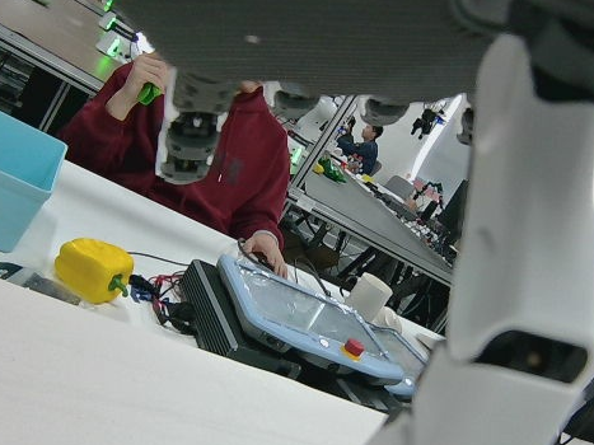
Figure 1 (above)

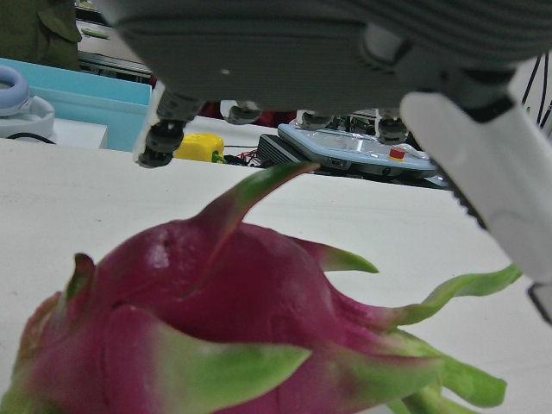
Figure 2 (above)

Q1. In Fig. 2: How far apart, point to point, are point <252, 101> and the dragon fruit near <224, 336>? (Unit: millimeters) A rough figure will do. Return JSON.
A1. {"result_mm": 78}

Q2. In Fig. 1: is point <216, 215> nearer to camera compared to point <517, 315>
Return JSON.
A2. {"result": false}

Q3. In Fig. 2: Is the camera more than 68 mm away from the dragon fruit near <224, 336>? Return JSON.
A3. {"result": true}

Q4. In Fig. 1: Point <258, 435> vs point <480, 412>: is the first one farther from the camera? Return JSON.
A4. {"result": true}

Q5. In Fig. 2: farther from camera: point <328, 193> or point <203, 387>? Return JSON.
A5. {"result": "point <328, 193>"}

